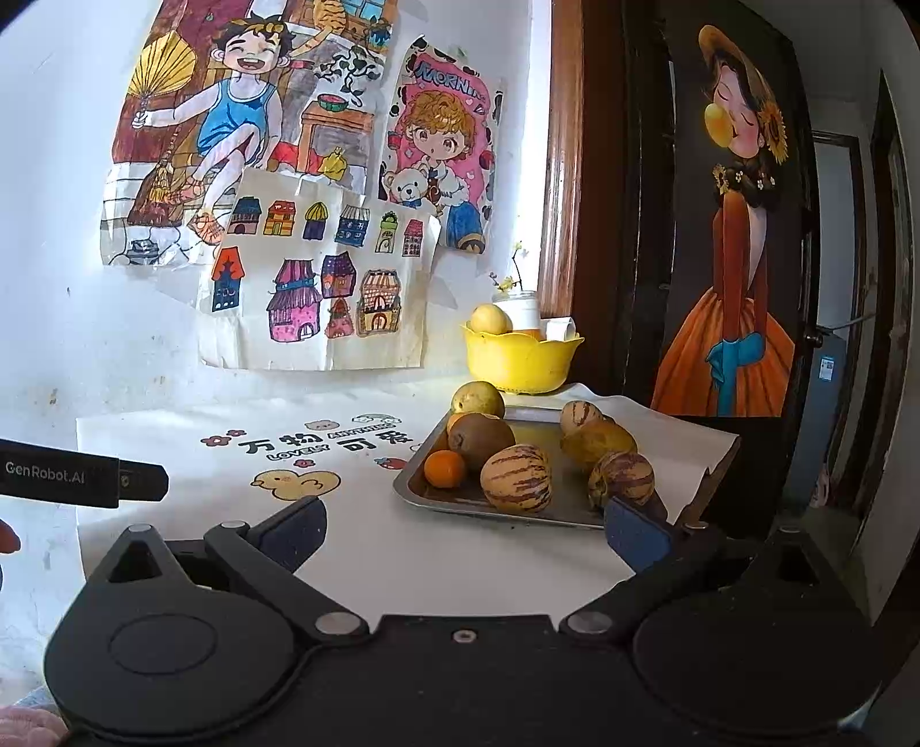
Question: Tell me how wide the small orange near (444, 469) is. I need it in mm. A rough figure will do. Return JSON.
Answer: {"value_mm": 34}

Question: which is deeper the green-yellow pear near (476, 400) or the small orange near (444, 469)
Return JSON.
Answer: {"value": "green-yellow pear"}

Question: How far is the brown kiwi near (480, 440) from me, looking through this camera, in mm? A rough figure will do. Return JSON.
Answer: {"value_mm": 362}

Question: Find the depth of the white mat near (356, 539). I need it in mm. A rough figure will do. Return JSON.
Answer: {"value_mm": 255}

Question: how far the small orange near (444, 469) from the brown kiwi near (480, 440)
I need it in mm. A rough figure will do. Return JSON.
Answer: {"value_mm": 44}

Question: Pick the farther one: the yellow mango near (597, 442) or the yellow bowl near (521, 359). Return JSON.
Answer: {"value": "yellow bowl"}

